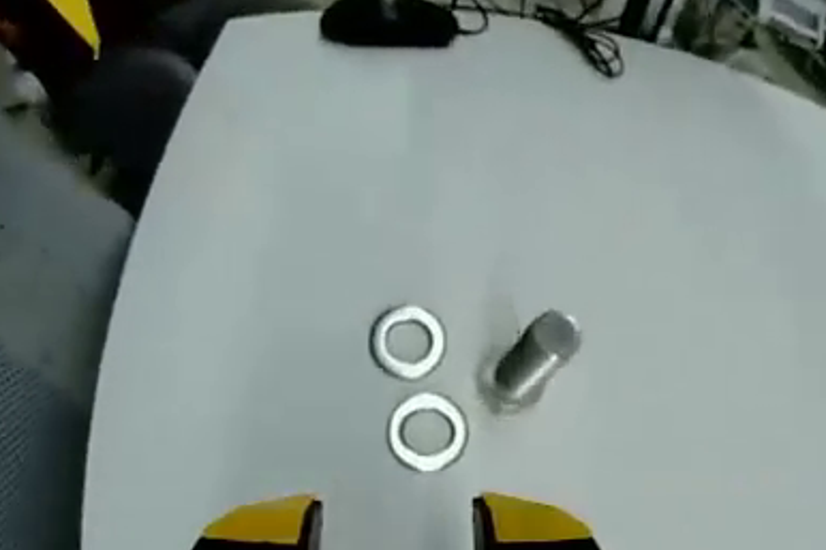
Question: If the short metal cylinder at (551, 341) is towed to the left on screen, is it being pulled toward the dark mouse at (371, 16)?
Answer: yes

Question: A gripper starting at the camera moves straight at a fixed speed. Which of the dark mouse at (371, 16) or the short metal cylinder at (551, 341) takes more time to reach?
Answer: the dark mouse

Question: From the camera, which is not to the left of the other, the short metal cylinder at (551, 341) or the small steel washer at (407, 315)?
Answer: the short metal cylinder

